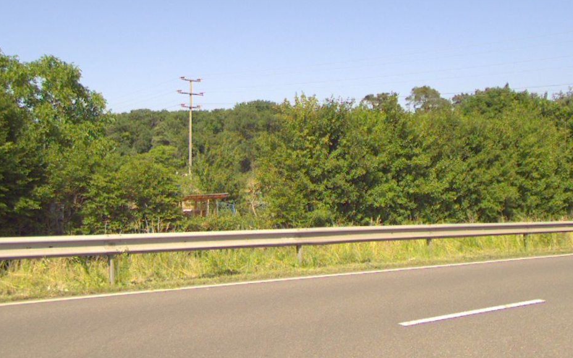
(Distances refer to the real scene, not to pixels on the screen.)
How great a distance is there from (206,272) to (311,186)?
49.3 feet

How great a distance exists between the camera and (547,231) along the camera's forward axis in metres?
21.0

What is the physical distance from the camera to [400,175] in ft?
92.2

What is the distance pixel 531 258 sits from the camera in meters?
14.0

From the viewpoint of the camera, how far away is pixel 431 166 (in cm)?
2948

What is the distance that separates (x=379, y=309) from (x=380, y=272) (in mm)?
3378

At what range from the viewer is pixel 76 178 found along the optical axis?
19.1 meters

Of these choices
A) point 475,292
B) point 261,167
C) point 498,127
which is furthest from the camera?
point 498,127

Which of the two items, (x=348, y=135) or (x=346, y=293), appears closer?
(x=346, y=293)

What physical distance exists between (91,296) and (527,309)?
5512mm

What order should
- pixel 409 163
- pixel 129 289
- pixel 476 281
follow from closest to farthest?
pixel 129 289
pixel 476 281
pixel 409 163

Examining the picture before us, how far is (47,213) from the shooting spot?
19.0 meters

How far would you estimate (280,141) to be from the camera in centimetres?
2520

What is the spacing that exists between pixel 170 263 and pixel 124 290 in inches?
164

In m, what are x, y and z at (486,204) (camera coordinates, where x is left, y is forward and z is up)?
(-9.73, 31.45, -1.23)

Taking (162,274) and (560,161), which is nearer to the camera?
(162,274)

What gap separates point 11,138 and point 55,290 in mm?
11240

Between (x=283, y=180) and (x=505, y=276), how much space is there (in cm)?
1326

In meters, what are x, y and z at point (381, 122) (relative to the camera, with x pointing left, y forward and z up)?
(-4.32, 29.03, 2.50)

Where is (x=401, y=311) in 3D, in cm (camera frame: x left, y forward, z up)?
(-137, 761, -155)

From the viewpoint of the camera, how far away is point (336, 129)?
2593 cm

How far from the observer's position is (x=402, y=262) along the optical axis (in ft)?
41.0

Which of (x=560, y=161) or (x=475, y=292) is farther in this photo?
(x=560, y=161)
